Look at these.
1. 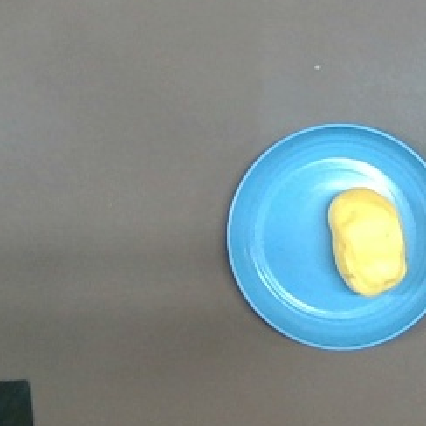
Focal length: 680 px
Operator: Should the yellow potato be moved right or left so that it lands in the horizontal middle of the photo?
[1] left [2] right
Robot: [1]
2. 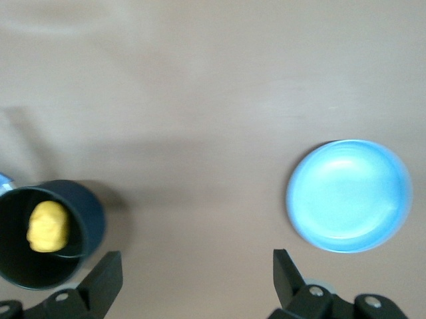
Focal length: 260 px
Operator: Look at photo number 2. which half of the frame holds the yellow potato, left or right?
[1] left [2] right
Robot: [1]
